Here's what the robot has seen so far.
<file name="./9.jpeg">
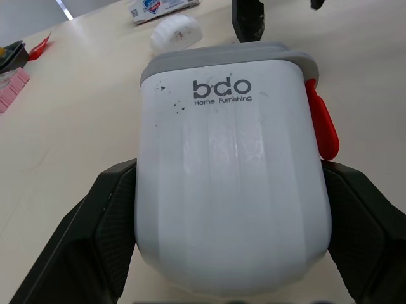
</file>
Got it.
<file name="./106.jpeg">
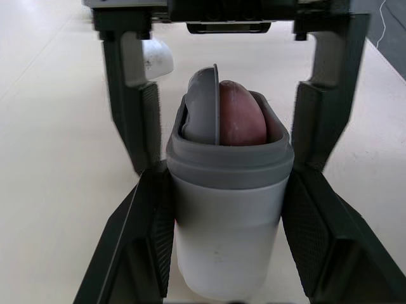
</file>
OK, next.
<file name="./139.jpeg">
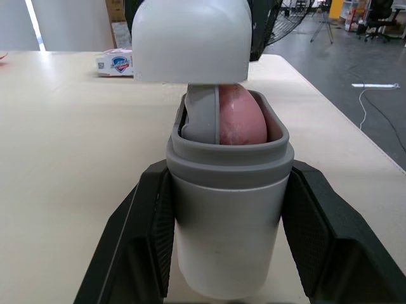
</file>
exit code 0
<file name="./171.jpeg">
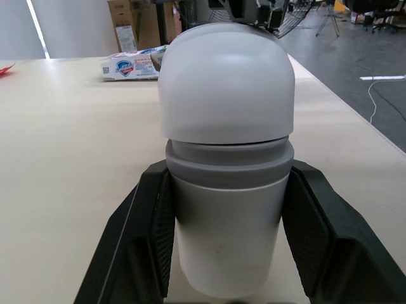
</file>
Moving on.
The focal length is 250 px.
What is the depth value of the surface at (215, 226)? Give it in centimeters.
7.9 cm
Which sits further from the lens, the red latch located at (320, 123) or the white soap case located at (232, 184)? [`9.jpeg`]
the red latch
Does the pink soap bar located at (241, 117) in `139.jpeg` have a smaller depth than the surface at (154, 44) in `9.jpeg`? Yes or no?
yes
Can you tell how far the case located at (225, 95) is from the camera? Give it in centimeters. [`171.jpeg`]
6.6 cm
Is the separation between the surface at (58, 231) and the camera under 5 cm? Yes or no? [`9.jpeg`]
no
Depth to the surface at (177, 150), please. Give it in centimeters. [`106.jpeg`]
7.5 cm
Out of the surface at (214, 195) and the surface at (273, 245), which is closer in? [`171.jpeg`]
the surface at (214, 195)
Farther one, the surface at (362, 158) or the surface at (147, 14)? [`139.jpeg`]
the surface at (362, 158)
